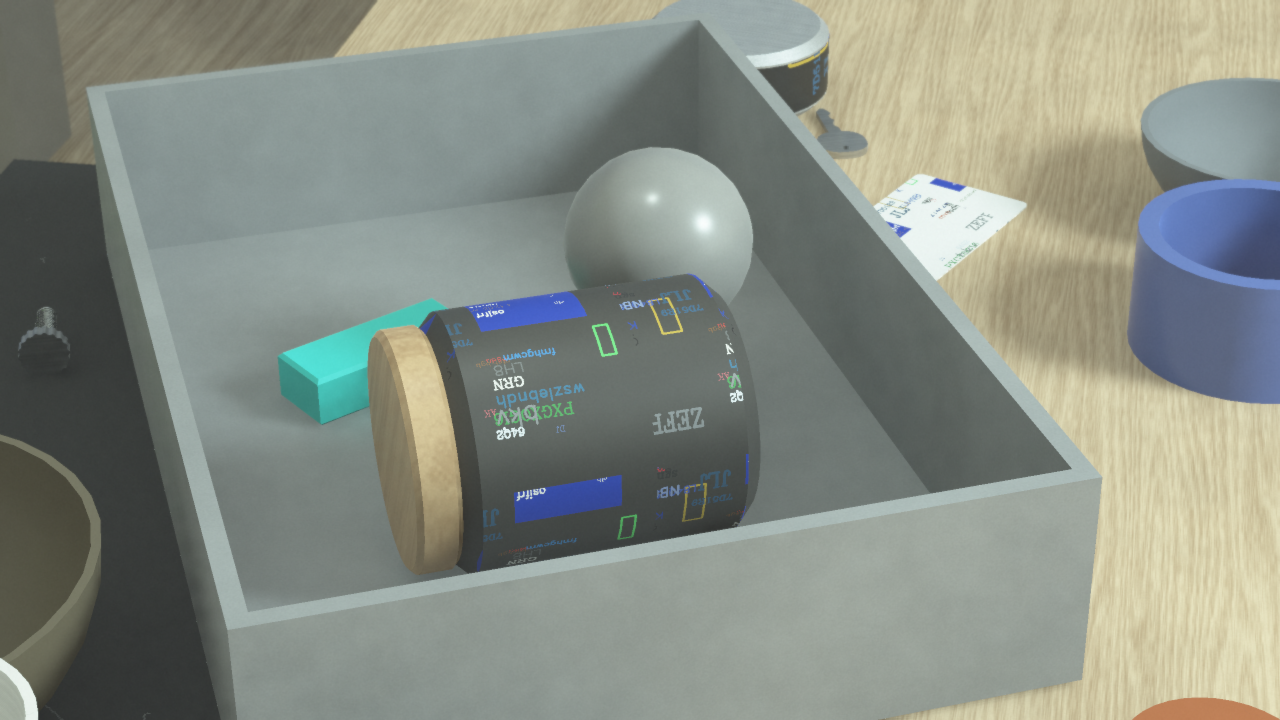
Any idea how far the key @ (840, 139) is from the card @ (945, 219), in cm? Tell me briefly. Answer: ~8.4 cm
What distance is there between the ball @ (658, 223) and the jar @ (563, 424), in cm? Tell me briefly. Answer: Straight line: 10.3 cm.
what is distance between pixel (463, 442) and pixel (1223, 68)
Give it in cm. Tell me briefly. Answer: Best guess: 56.1 cm.
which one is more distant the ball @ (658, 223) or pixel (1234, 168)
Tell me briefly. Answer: Pixel (1234, 168) is deeper.
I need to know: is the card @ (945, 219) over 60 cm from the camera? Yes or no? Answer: yes
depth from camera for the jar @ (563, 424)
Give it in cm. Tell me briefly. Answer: Roughly 78.2 cm.
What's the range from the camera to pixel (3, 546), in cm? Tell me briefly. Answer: Somewhere near 79.9 cm.
